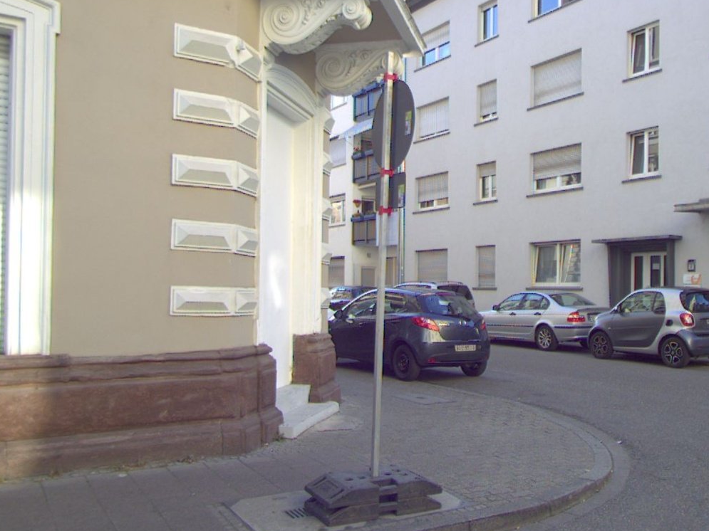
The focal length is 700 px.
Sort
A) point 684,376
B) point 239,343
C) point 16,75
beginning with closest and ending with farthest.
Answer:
point 16,75 < point 239,343 < point 684,376

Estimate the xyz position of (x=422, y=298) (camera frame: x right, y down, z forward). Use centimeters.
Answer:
(124, 57, 1254)

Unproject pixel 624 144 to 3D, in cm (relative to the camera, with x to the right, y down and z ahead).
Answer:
(756, -327, 1920)

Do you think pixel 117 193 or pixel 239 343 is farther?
pixel 239 343

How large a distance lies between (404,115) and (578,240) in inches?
668

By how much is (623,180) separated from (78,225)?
1656 cm

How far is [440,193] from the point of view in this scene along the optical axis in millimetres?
27110

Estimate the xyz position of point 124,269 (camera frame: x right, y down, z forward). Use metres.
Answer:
(-1.88, 0.03, 5.92)

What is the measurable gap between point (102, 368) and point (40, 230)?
3.75ft

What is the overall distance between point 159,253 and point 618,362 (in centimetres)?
966

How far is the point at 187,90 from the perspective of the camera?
6.19 metres

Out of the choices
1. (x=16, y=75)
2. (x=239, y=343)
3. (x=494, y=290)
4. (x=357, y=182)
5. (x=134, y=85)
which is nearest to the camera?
(x=16, y=75)

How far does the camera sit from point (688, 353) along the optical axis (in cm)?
1461

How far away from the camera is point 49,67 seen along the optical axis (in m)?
5.71

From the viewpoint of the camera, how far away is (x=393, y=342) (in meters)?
11.4

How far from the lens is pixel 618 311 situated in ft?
47.6

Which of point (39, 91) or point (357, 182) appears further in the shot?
point (357, 182)

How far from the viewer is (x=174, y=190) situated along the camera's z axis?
6.11 meters

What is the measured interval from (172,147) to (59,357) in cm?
188

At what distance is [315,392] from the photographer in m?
8.21

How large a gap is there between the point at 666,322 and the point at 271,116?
9.35m

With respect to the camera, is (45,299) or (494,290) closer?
(45,299)

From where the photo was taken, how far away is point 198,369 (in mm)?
6101
